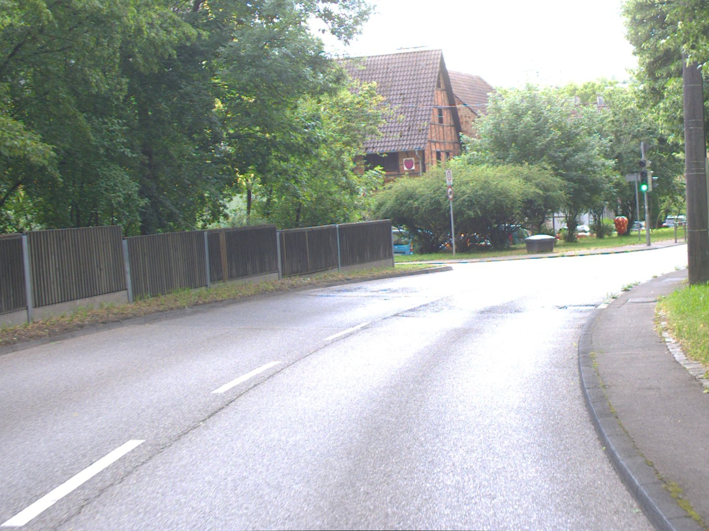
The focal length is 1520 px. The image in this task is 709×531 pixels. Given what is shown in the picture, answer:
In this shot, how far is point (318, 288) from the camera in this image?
3131cm

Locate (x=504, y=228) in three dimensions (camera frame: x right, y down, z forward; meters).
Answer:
(6.54, -1.57, 65.90)

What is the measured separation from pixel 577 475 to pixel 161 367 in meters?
7.44

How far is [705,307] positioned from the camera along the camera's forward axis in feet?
68.8

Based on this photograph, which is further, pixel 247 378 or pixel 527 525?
pixel 247 378

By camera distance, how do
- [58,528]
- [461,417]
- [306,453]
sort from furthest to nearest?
[461,417] > [306,453] > [58,528]

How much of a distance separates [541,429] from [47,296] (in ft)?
33.2

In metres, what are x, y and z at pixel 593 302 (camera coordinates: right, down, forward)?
(4.30, 0.67, 27.30)

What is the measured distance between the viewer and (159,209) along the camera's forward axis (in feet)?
92.7

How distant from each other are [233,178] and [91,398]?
64.7ft

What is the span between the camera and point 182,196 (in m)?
31.1

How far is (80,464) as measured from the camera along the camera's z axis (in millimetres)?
9719

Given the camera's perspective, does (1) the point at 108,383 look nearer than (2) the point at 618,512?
No

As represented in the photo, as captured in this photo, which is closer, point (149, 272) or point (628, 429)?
point (628, 429)

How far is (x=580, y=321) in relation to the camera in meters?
22.8

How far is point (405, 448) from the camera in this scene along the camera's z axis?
10471mm

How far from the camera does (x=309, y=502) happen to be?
8450 millimetres

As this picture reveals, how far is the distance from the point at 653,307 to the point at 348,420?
12809 millimetres

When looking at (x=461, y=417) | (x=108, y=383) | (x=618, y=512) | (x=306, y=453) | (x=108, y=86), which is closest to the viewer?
(x=618, y=512)

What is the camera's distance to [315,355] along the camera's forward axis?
17.5 meters

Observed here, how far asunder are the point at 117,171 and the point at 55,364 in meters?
8.31

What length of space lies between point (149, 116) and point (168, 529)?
21.3 meters

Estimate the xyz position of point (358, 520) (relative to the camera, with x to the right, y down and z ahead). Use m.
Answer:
(0.02, 1.33, 7.95)
